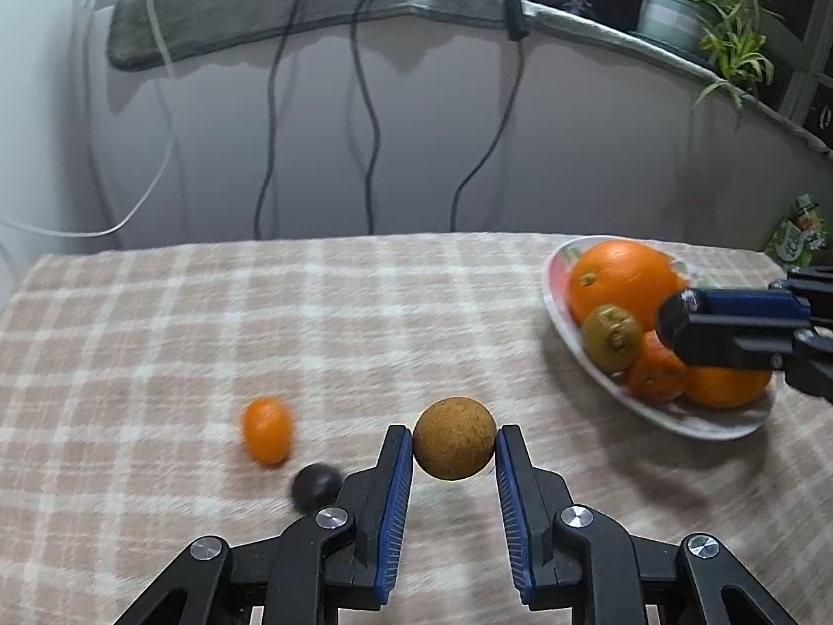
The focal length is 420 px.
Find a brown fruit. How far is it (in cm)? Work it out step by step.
Position in the image: (456, 429)
Opposite edges: (455, 397), (455, 479)
Size in the image = 479 − 397 = 82 px
Real size ≈ 2.5 cm
Depth = focal length × real size / size in the image = 420 × 2.5 / 82 = 12.8 cm
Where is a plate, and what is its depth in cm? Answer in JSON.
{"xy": [737, 419], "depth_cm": 19.9}
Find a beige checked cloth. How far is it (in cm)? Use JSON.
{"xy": [266, 317], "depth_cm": 22.6}
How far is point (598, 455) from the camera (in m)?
0.20
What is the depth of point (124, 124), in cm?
30.2
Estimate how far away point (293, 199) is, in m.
0.45
